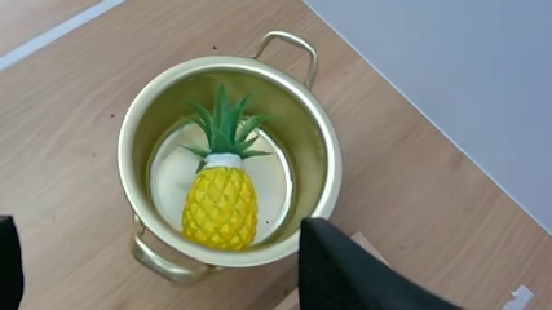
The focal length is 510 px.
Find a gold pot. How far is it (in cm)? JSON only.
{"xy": [300, 137], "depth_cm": 40.8}
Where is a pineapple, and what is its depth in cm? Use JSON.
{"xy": [220, 213], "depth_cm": 35.7}
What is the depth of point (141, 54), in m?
0.482
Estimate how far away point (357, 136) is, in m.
0.467
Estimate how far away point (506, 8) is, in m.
0.356
